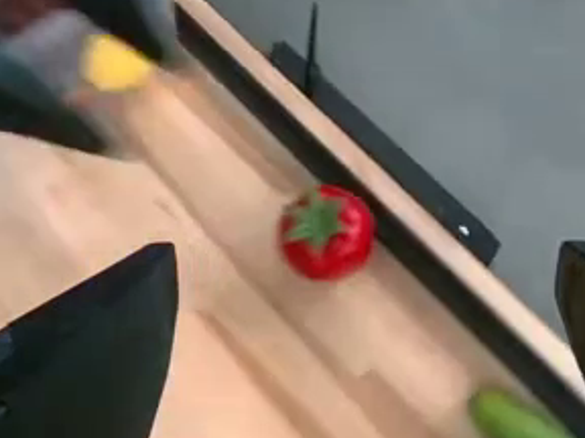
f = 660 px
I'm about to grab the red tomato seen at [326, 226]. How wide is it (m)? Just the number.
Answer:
0.069
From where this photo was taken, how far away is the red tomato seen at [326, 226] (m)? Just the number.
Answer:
0.465
